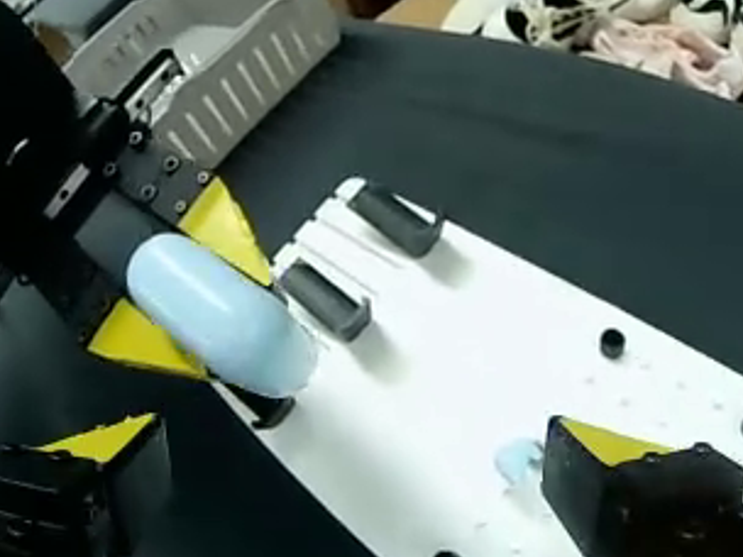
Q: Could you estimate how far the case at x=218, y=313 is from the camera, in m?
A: Roughly 0.12 metres.
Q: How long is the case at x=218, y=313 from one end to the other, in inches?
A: Probably 2 inches.
